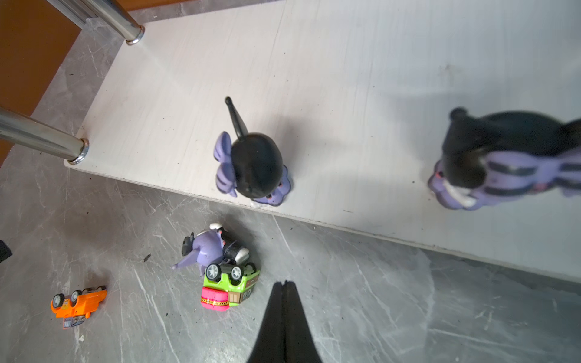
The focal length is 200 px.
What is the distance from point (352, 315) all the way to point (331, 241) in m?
0.06

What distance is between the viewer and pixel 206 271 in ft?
0.59

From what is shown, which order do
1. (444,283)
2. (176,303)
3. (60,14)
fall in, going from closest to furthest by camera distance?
(444,283) → (176,303) → (60,14)

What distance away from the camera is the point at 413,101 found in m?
0.14

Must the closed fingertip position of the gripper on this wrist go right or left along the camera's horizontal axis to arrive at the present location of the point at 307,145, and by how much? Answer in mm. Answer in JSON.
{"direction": "right", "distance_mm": 18}

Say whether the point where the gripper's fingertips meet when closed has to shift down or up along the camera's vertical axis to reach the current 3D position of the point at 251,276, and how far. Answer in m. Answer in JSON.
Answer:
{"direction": "down", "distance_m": 0.034}

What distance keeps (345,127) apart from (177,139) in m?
0.15

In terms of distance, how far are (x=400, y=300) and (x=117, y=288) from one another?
11.85 inches

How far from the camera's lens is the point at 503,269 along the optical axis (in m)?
0.15

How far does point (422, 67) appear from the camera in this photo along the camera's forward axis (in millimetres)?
142

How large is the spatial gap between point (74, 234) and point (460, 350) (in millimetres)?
447

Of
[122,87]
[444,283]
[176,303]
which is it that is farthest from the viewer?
[122,87]

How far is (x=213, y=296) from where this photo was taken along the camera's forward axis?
7.01 inches

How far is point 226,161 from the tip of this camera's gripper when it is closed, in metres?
0.07

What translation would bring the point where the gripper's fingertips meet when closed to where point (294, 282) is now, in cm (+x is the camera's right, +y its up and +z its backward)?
(1.1, -4.1, -9.2)

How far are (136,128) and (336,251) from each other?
0.766ft

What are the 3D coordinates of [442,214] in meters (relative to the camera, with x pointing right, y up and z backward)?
(0.089, -0.020, -0.114)

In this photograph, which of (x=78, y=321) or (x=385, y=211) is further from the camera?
(x=78, y=321)

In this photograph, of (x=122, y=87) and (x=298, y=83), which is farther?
(x=122, y=87)

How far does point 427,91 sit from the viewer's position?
5.38 inches

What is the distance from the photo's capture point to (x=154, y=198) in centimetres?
26.6

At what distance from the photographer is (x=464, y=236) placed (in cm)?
10.8

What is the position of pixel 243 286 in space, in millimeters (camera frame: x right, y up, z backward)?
(-34, -87, -171)

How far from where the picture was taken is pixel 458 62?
136 millimetres

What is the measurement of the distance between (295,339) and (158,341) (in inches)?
8.85

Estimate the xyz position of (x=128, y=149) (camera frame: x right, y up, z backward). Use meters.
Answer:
(-0.160, 0.025, -0.209)

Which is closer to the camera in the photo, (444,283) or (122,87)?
(444,283)
